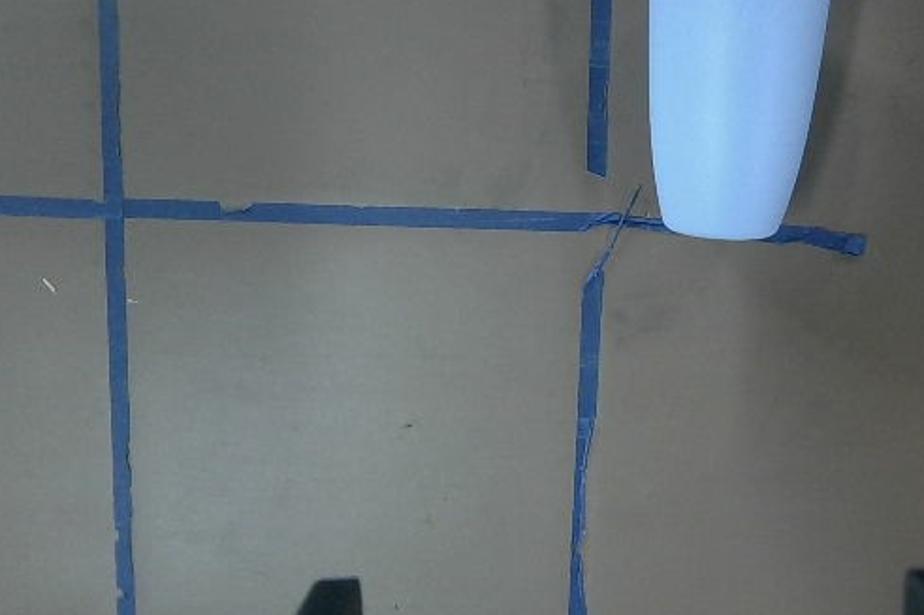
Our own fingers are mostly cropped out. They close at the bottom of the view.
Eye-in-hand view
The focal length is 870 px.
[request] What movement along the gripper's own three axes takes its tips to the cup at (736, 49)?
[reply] 2.3 in to the right, 5.2 in up, 8.5 in forward
